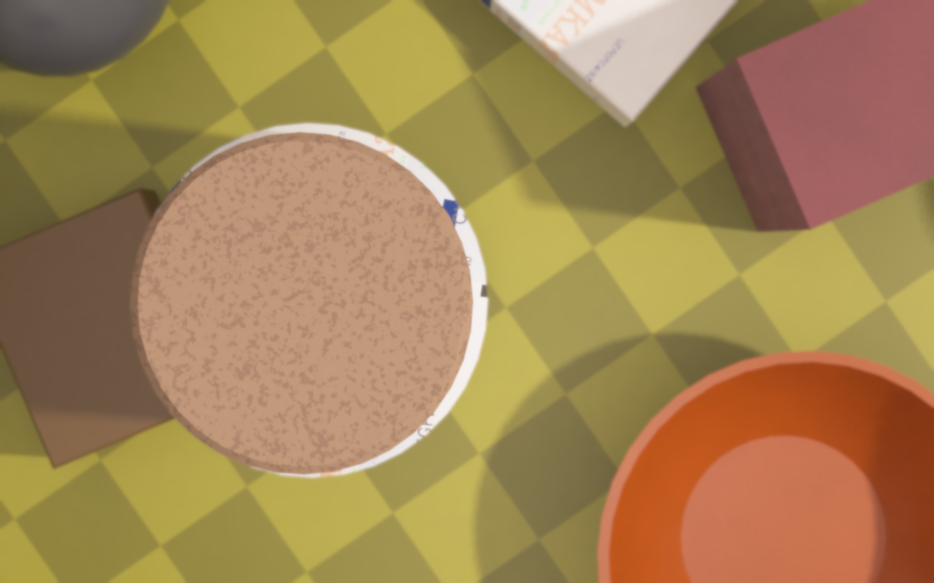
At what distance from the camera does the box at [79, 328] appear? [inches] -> 17.5 inches
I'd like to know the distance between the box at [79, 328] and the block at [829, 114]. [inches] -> 8.2 inches
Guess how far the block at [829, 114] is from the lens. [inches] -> 15.6 inches
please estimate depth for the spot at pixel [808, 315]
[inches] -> 18.5 inches
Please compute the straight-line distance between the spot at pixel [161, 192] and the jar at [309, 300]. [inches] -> 5.7 inches
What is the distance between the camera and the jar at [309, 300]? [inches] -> 13.3 inches
